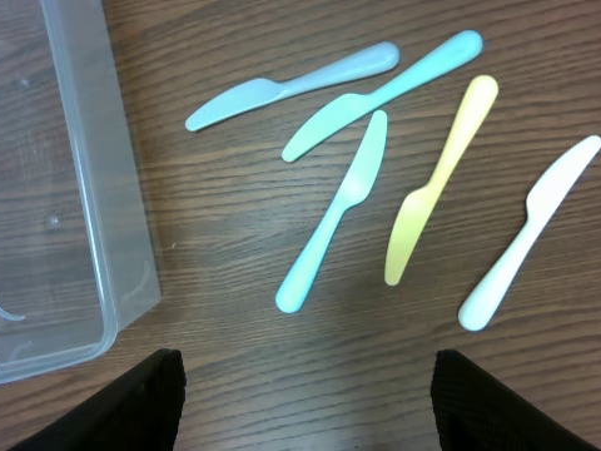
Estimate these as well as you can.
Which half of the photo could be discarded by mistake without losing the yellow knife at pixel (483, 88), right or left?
Left

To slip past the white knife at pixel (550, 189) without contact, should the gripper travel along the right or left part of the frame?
Left

